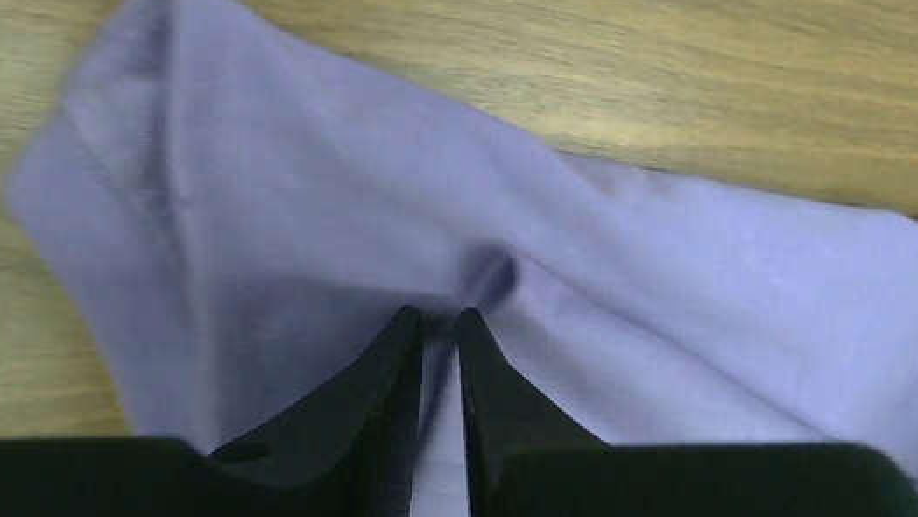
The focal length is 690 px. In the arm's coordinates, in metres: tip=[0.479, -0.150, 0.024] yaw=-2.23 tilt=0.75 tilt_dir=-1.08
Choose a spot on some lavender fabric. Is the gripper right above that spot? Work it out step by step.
Lavender fabric: at (340, 232)
Spot straight below the gripper: (436, 312)
Offset right in the image: about -0.020 m
Offset up in the image: about 0.020 m
Image right, in the arm's axes = (cos(yaw), sin(yaw)) = (cos(-2.23), sin(-2.23)) = (-0.612, -0.790)
Image up, in the arm's axes = (-sin(yaw), cos(yaw)) = (0.790, -0.612)
Move = offset right * image right + offset up * image up = -0.020 * (-0.612, -0.790) + 0.020 * (0.790, -0.612) = (0.028, 0.004) m
Goal = tip + move = (0.479, -0.150) + (0.028, 0.004) = (0.507, -0.146) m
Length of the move = sqrt(0.028^2 + 0.004^2) = 0.028 m
Lined up (within 0.02 m)? 0.028 >= 0.02, so no
